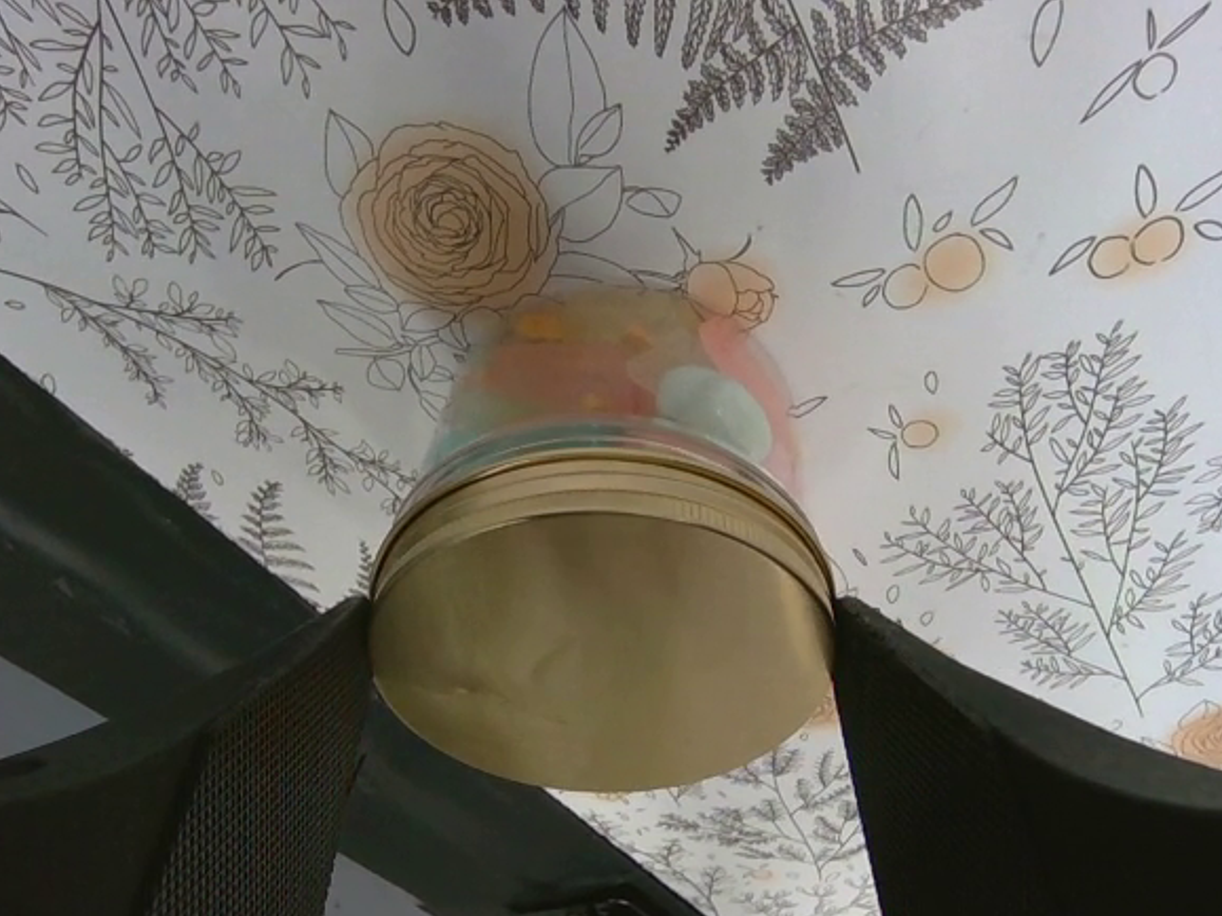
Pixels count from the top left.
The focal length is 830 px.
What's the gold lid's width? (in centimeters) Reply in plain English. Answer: The real width of the gold lid is roughly 7.4cm.
